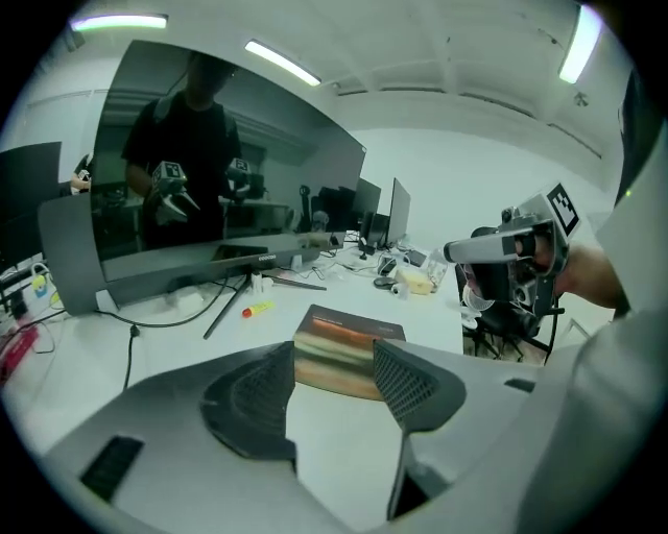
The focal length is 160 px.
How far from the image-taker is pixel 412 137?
197.2cm

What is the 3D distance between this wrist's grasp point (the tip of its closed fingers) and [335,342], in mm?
208

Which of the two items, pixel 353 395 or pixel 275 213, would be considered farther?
pixel 275 213

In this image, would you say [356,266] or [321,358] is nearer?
[321,358]

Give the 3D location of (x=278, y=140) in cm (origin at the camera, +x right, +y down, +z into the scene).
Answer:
(-10.9, -24.0, 24.5)

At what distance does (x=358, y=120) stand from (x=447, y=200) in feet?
7.602

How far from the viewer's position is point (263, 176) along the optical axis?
26.0 centimetres

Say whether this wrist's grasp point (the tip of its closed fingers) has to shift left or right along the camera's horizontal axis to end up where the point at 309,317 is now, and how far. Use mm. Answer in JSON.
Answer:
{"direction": "left", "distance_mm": 67}

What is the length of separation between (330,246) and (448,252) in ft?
1.318

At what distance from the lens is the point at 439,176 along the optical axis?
6.221 ft

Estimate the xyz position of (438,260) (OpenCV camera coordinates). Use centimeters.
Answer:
(41.2, -2.1, 56.2)

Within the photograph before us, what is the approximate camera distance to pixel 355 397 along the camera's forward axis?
19.5cm

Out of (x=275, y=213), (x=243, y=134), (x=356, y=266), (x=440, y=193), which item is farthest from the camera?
(x=440, y=193)

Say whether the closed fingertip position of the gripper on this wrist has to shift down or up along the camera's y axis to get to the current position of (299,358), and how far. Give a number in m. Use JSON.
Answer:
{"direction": "down", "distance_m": 0.106}

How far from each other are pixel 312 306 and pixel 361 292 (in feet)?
0.610

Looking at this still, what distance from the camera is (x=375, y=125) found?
2288 millimetres

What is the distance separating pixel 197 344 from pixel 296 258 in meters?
0.402

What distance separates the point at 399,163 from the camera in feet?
7.226

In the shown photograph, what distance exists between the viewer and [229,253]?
27.0 cm

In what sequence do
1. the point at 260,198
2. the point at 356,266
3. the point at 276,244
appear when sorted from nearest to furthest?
the point at 260,198 → the point at 276,244 → the point at 356,266

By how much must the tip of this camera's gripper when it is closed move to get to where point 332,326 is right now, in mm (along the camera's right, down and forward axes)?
(-14, 82, 223)

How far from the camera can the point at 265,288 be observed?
39.6cm

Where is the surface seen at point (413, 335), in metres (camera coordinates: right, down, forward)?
(0.194, 0.173, 0.347)

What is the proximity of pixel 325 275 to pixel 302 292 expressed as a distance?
148 millimetres

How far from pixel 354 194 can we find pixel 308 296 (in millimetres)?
368

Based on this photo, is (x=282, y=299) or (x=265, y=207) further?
(x=282, y=299)

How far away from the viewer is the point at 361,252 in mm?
934
